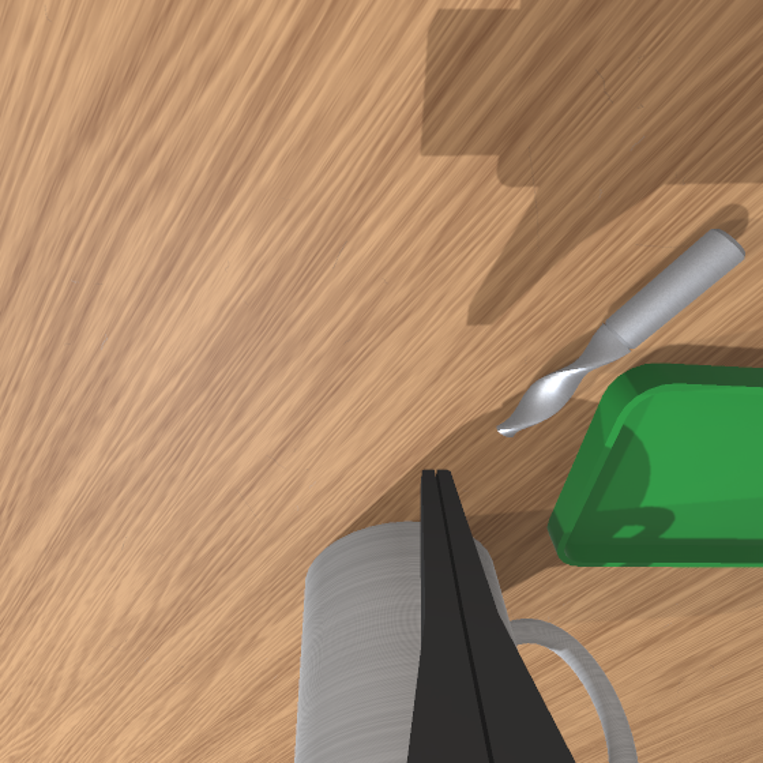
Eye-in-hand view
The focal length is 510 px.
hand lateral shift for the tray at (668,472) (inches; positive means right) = 4.0
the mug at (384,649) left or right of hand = left
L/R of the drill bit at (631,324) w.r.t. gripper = right
